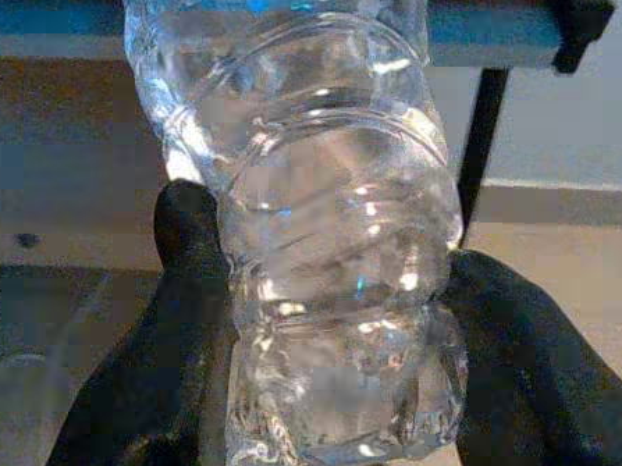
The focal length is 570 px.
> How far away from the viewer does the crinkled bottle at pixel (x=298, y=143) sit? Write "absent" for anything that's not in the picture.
9.2 centimetres
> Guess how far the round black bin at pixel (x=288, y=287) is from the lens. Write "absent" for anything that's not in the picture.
absent
